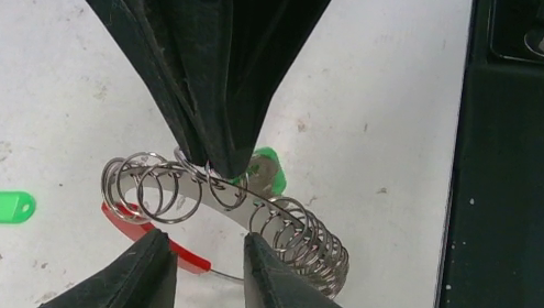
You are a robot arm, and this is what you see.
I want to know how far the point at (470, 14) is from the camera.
39.0 centimetres

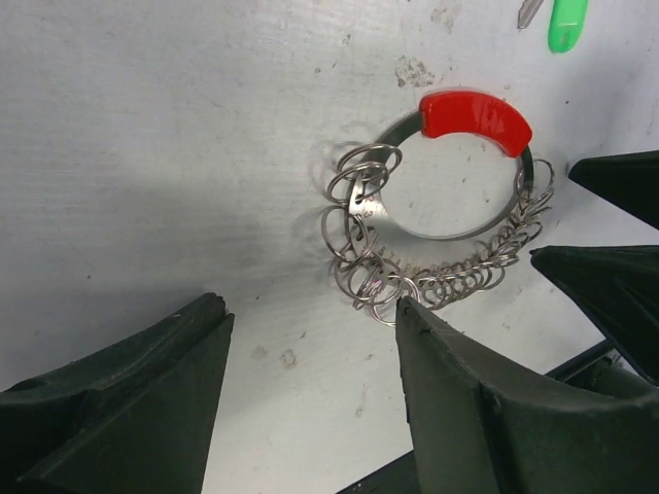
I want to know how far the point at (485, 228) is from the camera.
24.1 centimetres

